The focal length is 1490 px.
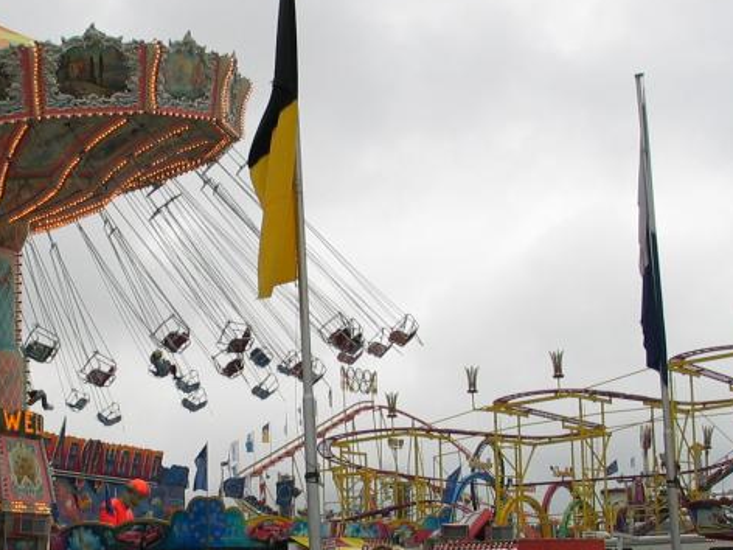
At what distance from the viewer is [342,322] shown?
2369 cm

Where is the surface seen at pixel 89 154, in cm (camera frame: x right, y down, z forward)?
(-472, -205, 2538)

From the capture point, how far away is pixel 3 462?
25.2 m

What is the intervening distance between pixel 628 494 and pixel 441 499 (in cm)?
805

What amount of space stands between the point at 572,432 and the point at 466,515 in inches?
320

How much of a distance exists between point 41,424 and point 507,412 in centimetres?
3380

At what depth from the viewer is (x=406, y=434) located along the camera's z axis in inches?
2415

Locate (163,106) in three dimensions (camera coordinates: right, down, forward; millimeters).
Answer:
(-3156, -2617, 23348)

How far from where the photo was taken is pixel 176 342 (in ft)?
84.6

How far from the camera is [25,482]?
2541cm

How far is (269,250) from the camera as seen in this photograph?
1544 centimetres

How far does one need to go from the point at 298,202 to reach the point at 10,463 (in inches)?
464

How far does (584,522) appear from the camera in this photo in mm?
58447

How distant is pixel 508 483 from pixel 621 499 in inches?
601

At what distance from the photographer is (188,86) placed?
2366 centimetres

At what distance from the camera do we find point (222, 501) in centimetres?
3954

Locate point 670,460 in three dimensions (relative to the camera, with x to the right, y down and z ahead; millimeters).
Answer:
(4169, 2568, 20891)

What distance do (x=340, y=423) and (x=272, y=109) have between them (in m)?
52.9
